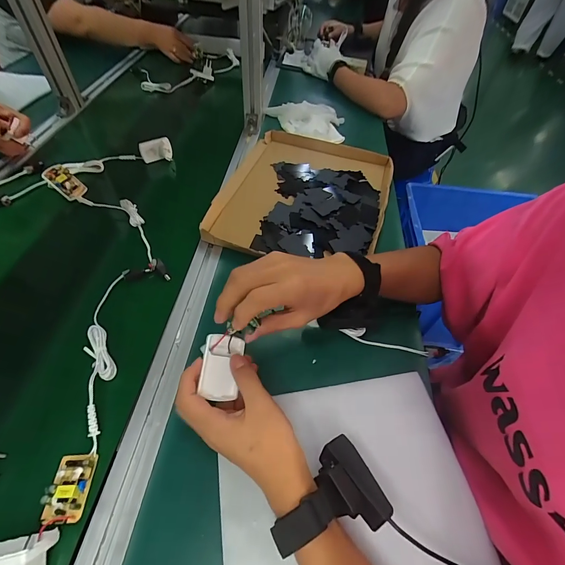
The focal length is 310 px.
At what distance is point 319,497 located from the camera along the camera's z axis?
24.8 cm

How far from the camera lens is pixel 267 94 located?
0.964 metres

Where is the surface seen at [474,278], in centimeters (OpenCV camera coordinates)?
(22.7, -0.5, 36.8)

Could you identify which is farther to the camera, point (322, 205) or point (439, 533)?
point (322, 205)

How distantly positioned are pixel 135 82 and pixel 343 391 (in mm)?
1049

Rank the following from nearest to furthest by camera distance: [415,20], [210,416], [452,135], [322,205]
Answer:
[210,416] < [322,205] < [415,20] < [452,135]

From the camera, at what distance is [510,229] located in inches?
12.95

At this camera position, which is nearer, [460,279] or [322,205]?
[460,279]

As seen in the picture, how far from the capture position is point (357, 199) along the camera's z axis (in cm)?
57.1

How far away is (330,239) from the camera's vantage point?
0.503 metres

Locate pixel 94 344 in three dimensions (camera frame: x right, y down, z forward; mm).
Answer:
(-229, 76, 378)

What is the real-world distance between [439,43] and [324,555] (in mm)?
1078

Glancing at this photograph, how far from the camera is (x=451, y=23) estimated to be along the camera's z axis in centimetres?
81.4

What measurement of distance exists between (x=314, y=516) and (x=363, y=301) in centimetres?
20.8

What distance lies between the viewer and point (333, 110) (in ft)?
2.519

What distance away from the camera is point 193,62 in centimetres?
102.4

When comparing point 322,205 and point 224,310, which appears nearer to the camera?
point 224,310

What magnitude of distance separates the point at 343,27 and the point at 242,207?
107.5cm

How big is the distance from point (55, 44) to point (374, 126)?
0.777m

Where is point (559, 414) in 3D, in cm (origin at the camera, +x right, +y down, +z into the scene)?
(20.6, 9.8, 23.1)

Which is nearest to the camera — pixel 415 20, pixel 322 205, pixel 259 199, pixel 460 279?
pixel 460 279

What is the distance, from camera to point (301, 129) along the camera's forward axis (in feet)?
2.365

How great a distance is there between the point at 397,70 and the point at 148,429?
3.178 ft
